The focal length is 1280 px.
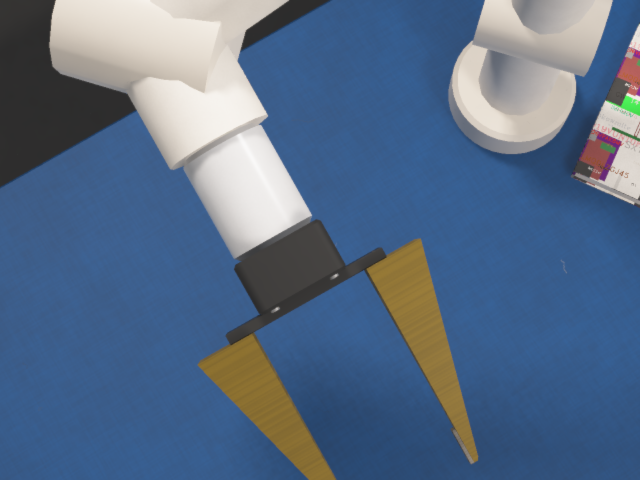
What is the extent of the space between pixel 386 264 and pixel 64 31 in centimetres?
19.9

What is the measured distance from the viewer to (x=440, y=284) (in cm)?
100.7

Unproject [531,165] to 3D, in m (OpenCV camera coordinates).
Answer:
(0.172, -0.061, 1.037)

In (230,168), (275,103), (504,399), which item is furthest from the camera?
(275,103)

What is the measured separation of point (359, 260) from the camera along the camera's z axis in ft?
2.153

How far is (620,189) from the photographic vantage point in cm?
101.7

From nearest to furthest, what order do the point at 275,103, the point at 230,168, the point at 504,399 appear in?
the point at 230,168
the point at 504,399
the point at 275,103

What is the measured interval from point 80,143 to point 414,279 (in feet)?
1.523

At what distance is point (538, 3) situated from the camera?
2.710 ft

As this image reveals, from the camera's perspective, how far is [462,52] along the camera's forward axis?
3.380ft

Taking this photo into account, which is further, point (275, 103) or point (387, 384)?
point (275, 103)

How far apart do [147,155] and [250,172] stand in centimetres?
40.8

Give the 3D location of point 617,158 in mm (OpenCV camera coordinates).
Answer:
(239, -65, 1025)

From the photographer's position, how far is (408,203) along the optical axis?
1026mm

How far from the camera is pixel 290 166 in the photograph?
1.033m

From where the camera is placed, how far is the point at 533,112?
1013 mm

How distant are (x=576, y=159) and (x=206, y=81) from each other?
1.598ft

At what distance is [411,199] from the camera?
3.369ft

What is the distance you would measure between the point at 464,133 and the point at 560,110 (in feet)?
0.260

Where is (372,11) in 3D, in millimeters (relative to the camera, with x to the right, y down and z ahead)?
(44, -192, 1075)

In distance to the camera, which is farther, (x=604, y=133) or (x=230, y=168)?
(x=604, y=133)

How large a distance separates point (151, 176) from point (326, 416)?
24.0cm
